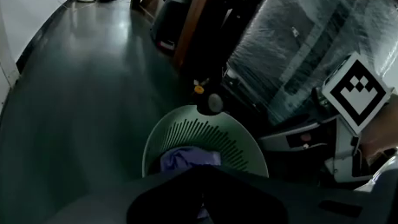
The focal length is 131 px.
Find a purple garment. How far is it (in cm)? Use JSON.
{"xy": [190, 161], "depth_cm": 46.3}
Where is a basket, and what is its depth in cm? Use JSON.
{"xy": [184, 124], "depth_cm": 44.1}
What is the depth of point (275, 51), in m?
0.486
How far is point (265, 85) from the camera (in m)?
0.554
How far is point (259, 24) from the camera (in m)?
0.507
